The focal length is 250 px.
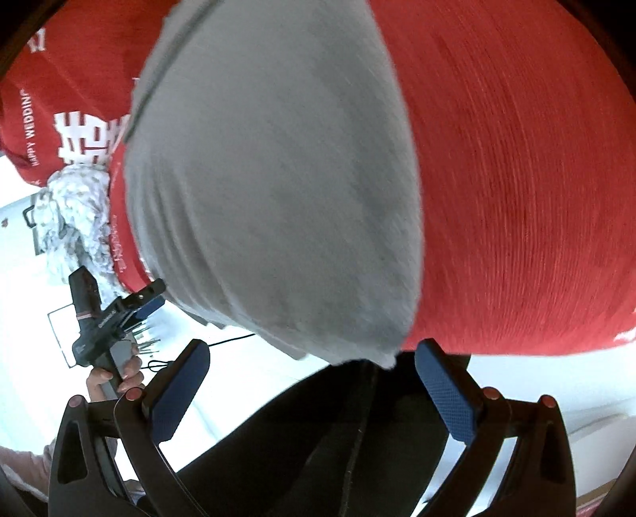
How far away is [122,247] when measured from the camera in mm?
527

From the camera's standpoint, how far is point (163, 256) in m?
0.202

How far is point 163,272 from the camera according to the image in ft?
0.708

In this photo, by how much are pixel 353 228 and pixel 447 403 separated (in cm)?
8.4

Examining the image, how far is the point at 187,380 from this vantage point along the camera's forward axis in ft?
0.265

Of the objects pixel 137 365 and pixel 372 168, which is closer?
pixel 372 168

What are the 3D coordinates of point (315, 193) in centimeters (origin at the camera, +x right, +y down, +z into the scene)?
(0.1, -3.4, 10.8)

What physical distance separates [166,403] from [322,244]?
3.74 inches

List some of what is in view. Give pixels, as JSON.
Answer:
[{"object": "red cloth", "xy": [517, 199]}]

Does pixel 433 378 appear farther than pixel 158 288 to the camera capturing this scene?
No

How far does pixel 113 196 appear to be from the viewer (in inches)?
20.91

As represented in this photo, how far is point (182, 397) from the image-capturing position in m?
0.075

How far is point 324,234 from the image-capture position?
0.367 ft

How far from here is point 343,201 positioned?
10.3 cm

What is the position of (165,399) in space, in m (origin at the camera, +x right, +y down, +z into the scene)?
(-0.051, 0.045, 0.064)

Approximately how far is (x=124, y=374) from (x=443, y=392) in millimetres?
297

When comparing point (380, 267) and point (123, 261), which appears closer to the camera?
point (380, 267)

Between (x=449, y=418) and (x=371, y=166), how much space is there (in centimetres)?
10.7
